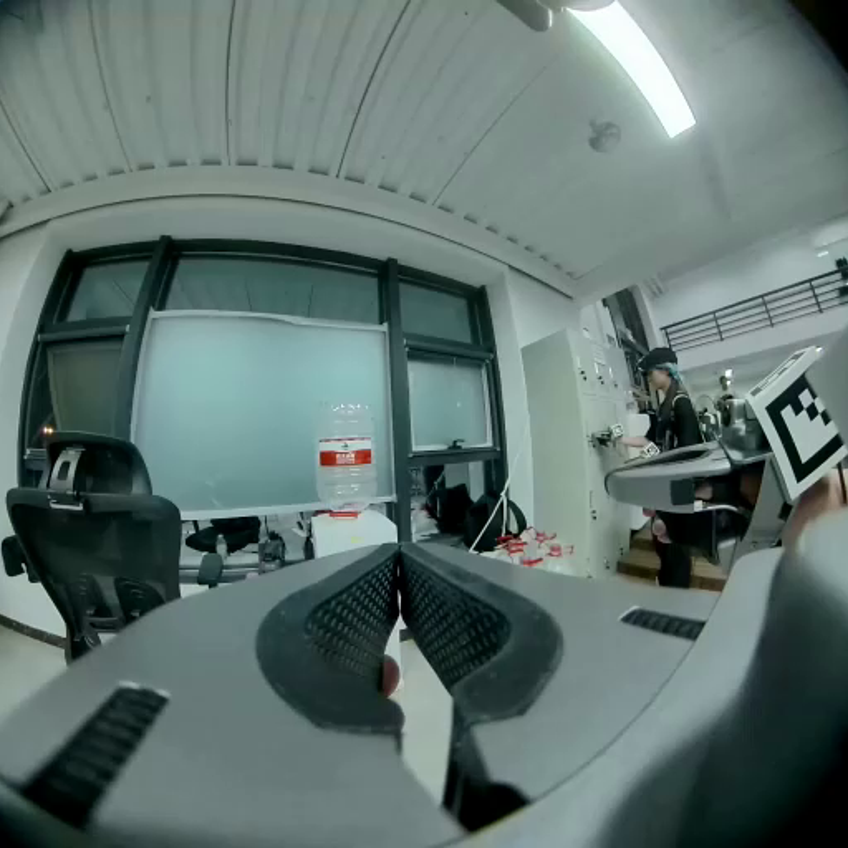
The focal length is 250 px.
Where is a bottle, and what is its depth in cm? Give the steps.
Pixel: (345, 431)
Endpoints: (346, 403), (346, 510)
Span in pixels = 510 - 403 = 107 px
True span ≈ 39.8 cm
Depth = focal length * true span / span in pixels = 250 * 39.8 / 107 = 93.0 cm
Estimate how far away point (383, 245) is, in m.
1.546
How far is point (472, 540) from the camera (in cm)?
154.3
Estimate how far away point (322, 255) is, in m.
1.530
